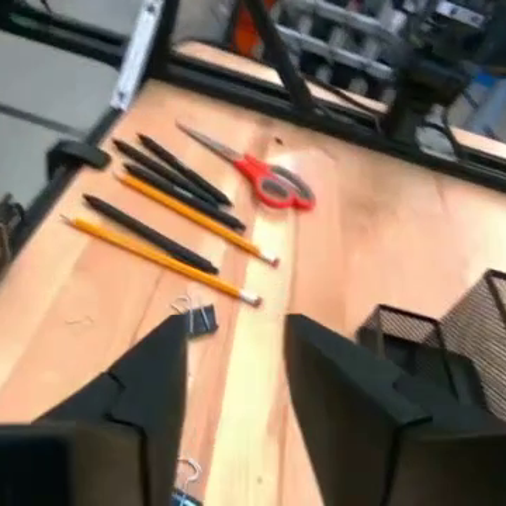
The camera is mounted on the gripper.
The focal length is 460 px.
<question>In a left-to-right mirrored copy of this picture, which half holds the pencil at x=114, y=238: left or right?</question>
<answer>Right.</answer>
<question>Which side of the pencil at x=114, y=238 do I put my fingers on to slide it closer to the gripper, left or right, in the camera view?</question>
<answer>Left.</answer>
